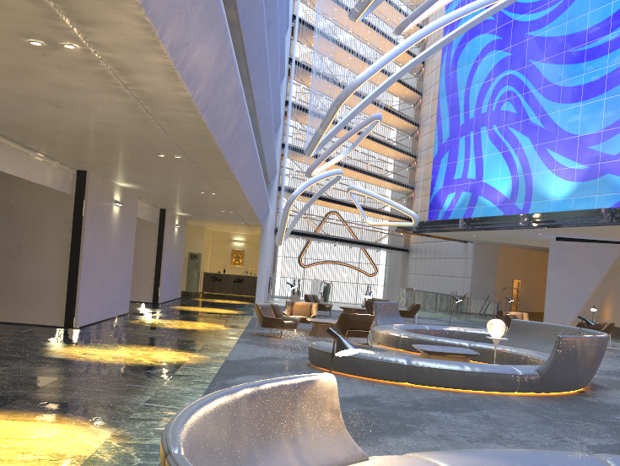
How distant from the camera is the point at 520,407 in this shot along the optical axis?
10.4m

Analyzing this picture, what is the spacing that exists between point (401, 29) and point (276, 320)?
10243 millimetres

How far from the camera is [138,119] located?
9.79 m

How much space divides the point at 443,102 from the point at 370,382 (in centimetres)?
3275

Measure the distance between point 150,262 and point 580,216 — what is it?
16004 mm

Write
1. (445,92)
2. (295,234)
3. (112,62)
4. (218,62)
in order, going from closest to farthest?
(112,62)
(218,62)
(445,92)
(295,234)

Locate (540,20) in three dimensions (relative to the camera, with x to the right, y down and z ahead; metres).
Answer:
(10.47, -9.62, 34.33)

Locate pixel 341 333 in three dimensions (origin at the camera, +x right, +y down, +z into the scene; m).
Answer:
(0.73, 2.34, 17.38)

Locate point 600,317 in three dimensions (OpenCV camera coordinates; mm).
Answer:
(16668, 4871, 42563)

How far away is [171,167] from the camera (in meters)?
14.7

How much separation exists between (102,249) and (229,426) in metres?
14.7

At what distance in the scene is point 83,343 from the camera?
13799 millimetres

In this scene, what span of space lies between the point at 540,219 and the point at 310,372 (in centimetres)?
2045

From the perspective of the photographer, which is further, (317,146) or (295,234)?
(295,234)

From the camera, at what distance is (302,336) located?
1865 cm

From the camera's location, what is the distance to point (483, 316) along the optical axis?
38778 mm

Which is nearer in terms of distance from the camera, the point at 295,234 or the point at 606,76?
the point at 606,76

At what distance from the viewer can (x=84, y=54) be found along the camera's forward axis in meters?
6.80

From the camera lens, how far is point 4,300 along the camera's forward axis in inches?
638

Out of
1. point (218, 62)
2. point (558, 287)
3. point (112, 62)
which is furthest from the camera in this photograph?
point (558, 287)

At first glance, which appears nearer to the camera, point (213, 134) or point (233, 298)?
point (213, 134)

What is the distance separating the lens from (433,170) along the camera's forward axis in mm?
42630

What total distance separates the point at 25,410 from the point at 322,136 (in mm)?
20694
